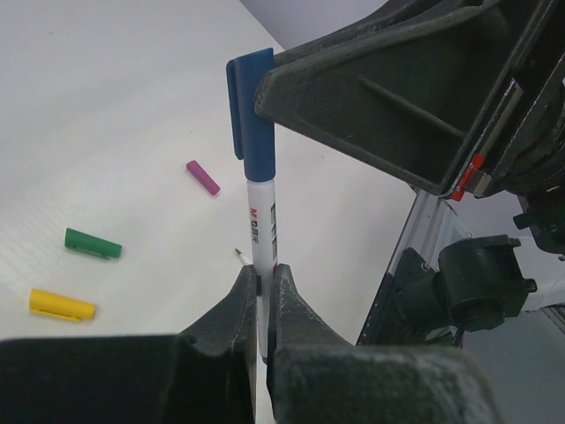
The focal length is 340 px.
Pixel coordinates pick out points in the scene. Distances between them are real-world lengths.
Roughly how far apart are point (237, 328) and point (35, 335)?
0.722 ft

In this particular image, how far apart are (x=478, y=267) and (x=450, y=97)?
0.887 ft

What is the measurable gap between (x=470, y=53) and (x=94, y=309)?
0.893 feet

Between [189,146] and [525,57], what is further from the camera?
[189,146]

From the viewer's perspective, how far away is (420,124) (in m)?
0.126

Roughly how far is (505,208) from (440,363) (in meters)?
0.702

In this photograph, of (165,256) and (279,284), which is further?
(165,256)

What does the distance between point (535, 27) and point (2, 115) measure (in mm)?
360

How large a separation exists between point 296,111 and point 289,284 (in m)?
0.057

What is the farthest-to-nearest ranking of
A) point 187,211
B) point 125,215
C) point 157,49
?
point 157,49
point 187,211
point 125,215

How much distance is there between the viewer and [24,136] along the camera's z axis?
282mm

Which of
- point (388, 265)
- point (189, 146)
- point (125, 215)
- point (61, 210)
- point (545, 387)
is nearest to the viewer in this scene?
point (61, 210)

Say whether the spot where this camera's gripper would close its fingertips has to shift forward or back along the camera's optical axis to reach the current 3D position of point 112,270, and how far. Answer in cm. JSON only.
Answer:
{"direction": "forward", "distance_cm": 12.6}

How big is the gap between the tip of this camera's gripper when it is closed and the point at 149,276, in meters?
0.179

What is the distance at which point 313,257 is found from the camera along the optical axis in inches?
16.01

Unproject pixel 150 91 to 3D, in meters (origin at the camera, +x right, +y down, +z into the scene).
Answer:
(-0.152, -0.138, 0.380)

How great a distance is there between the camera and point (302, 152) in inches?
19.17

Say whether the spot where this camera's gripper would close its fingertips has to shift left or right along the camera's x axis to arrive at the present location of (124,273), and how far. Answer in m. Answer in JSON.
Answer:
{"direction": "left", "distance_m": 0.124}

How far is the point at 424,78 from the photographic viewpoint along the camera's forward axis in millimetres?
120

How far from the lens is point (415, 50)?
0.115 m

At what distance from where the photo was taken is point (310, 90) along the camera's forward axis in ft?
0.345

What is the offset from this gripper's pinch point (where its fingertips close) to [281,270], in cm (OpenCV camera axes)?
(0.6, -0.3, -1.5)

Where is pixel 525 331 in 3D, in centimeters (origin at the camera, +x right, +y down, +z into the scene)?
(42.5, 20.8, 60.5)

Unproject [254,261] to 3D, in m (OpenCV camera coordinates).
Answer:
(-0.013, 0.018, 0.135)

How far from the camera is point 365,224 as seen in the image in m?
0.495

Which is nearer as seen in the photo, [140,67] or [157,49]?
[140,67]

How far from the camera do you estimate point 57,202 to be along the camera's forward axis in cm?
27.3
